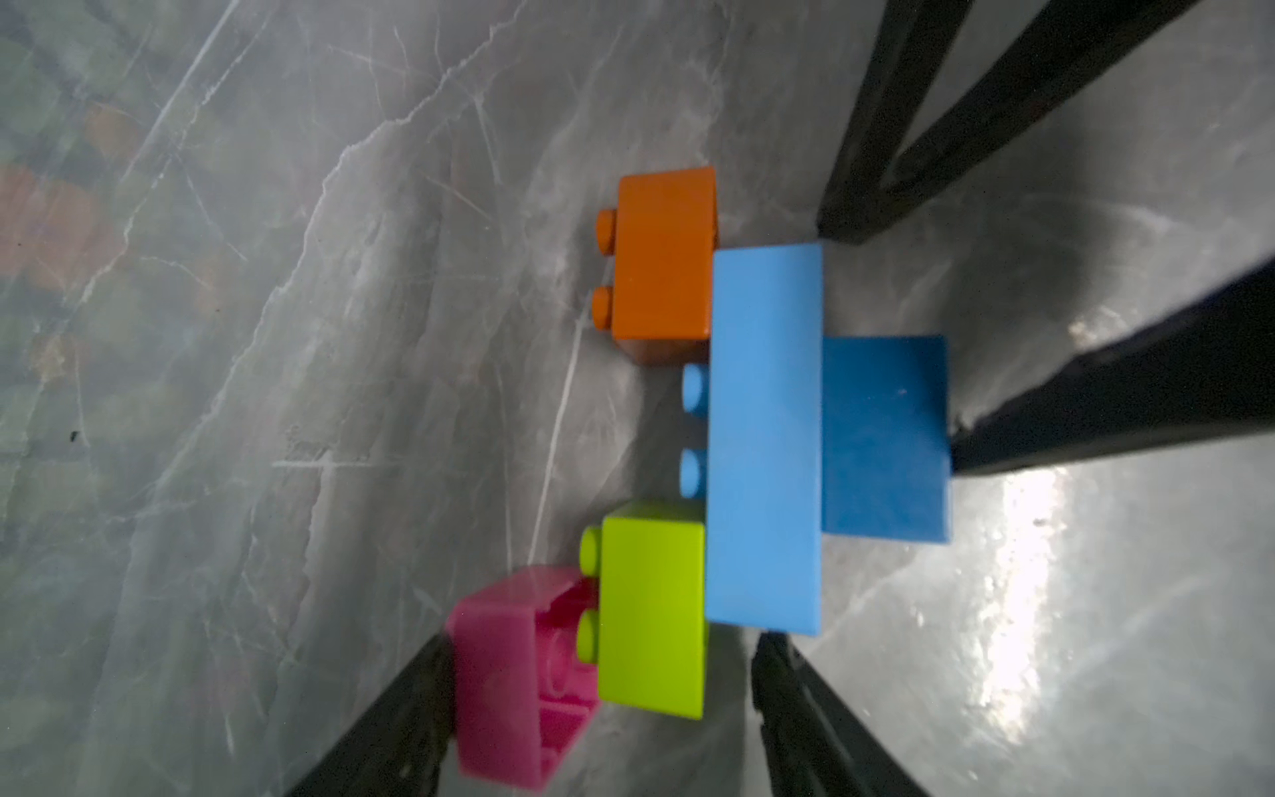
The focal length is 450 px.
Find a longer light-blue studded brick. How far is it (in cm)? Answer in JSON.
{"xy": [764, 576], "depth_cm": 7.3}
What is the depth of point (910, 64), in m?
0.070
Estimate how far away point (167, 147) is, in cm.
17.9
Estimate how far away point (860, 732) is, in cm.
6.7
